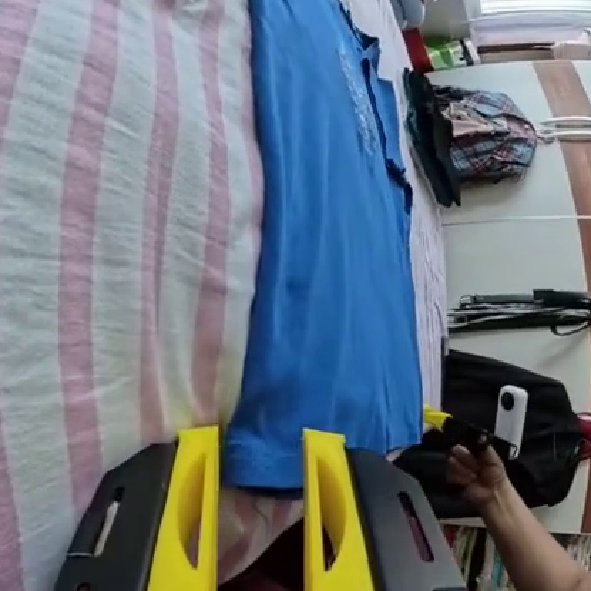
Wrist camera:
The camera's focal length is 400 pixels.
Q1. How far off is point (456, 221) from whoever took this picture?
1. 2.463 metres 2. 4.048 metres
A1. 1. 2.463 metres

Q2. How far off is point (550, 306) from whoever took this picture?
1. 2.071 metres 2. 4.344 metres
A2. 1. 2.071 metres

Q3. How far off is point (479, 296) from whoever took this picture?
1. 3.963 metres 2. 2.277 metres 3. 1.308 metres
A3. 2. 2.277 metres

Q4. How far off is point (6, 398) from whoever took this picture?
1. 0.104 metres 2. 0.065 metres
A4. 1. 0.104 metres

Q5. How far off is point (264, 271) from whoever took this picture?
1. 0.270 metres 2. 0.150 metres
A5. 1. 0.270 metres

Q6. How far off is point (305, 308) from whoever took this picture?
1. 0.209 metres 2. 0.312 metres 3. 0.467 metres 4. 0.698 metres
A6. 2. 0.312 metres

